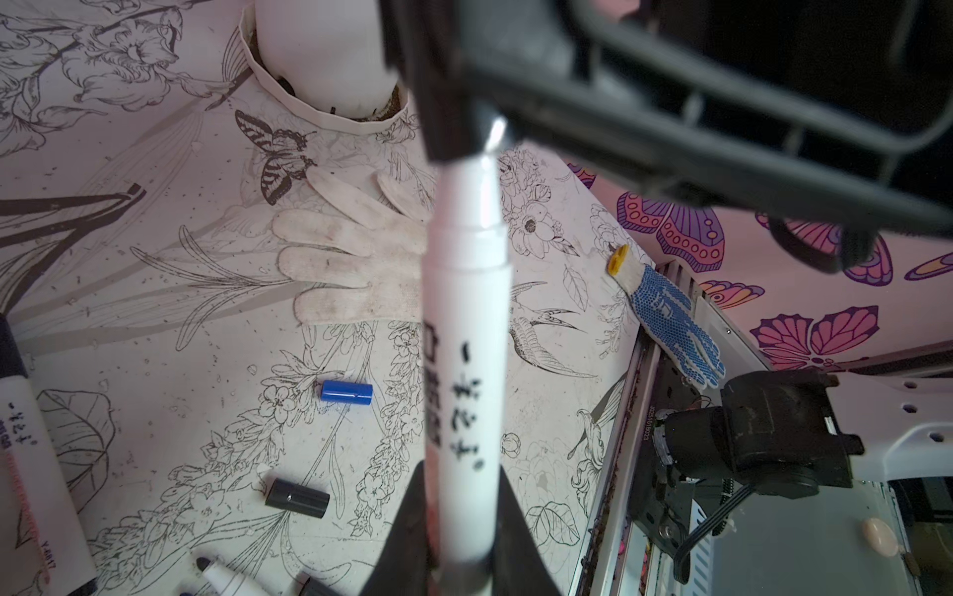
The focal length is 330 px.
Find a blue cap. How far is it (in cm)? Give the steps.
Pixel: (346, 393)
Opposite edges: (321, 390), (372, 395)
Span in pixels = √((372 − 321)² + (395 − 390)²) = 51 px
Actual span ≈ 3.4 cm
Distance from the camera = focal length × actual span / span in pixels = 330 × 3.4 / 51 = 22.0 cm
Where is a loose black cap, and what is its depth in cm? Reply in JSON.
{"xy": [299, 497], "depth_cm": 19.8}
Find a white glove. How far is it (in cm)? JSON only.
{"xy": [351, 274], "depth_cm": 27.2}
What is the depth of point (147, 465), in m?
0.18
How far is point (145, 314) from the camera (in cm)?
20.5
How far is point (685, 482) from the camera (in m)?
0.35
